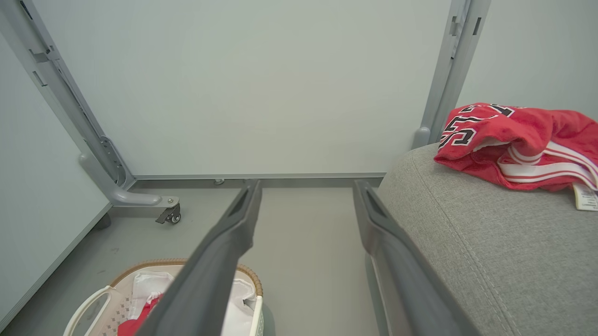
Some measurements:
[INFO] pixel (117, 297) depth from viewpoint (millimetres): 411
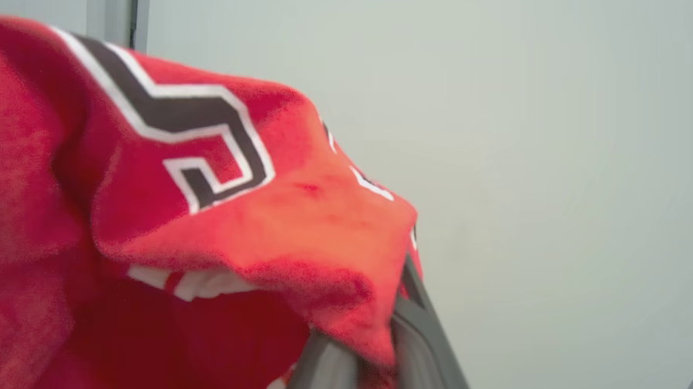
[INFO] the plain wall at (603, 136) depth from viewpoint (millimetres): 456
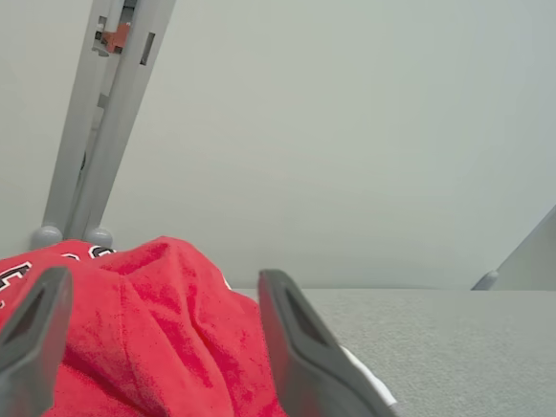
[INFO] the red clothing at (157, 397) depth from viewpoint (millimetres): 151
